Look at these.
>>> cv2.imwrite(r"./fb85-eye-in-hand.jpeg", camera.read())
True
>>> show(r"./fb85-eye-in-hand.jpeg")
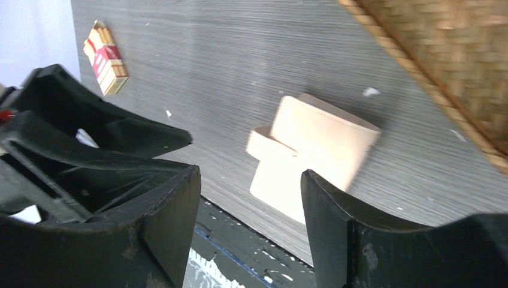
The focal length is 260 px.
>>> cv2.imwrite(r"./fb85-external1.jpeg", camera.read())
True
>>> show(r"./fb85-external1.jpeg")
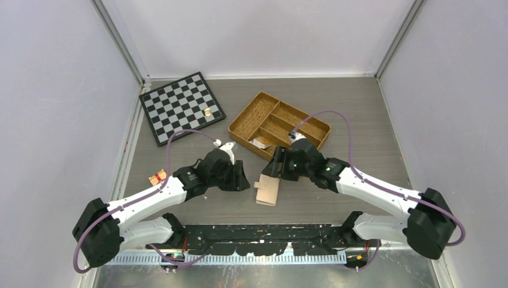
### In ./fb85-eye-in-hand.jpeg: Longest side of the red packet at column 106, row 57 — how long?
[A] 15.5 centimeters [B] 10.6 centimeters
B

